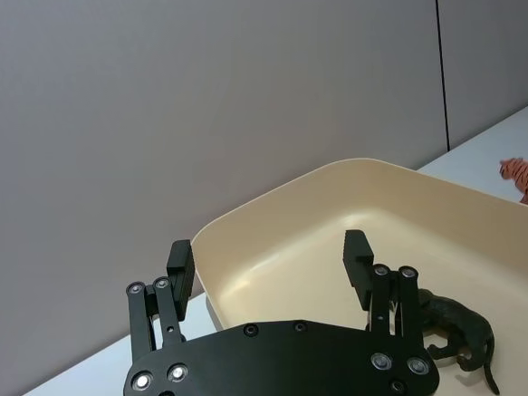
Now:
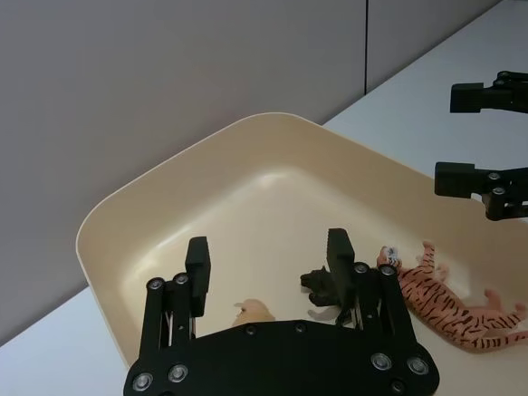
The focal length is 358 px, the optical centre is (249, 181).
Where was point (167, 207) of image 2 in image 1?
[260, 237]
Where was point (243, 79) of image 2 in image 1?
[327, 131]
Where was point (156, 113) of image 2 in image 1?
[254, 155]
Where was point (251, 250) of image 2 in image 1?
[335, 276]
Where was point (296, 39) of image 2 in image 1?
[374, 99]
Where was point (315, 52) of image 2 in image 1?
[393, 110]
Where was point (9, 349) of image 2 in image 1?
[127, 343]
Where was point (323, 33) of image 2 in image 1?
[399, 94]
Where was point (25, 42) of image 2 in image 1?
[170, 98]
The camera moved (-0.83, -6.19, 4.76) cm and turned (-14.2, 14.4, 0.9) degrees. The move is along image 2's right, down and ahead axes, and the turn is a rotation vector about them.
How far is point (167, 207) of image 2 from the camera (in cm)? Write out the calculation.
Match in image 1: (260, 237)
Lens distortion: small
With the camera's turn undone = (260, 237) rotated by (14.2, -14.4, -0.9) degrees = (169, 148)
Parallax in y = 148 - 207 = -59 px
Pixels from centre = 148 - 181 = -33 px
Depth = (focal length · move down - pixels from centre · move ahead) / parallax = (358 · (-6.19) - (-33) · 4.76) / (-59) = (-2216.02 - (-157.08)) / (-59) = -2058.94 / (-59) = 34.9 cm
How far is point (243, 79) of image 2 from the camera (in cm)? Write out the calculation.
Match in image 1: (327, 131)
Lens distortion: small
With the camera's turn undone = (327, 131) rotated by (14.2, -14.4, -0.9) degrees = (236, 37)
Parallax in y = 37 - 79 = -42 px
Pixels from centre = 37 - 181 = -144 px
Depth = (focal length · move down - pixels from centre · move ahead) / parallax = (358 · (-6.19) - (-144) · 4.76) / (-42) = (-2216.02 - (-685.44)) / (-42) = -1530.58 / (-42) = 36.4 cm
